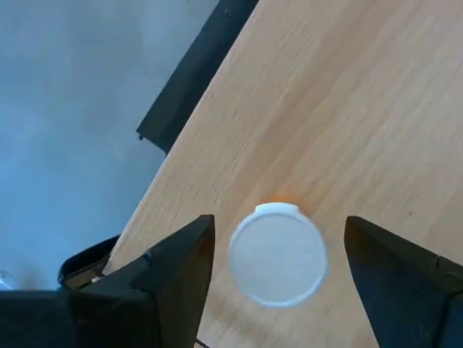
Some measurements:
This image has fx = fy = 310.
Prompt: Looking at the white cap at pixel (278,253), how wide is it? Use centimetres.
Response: ~2.7 cm

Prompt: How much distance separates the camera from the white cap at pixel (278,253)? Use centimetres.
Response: ~8.2 cm

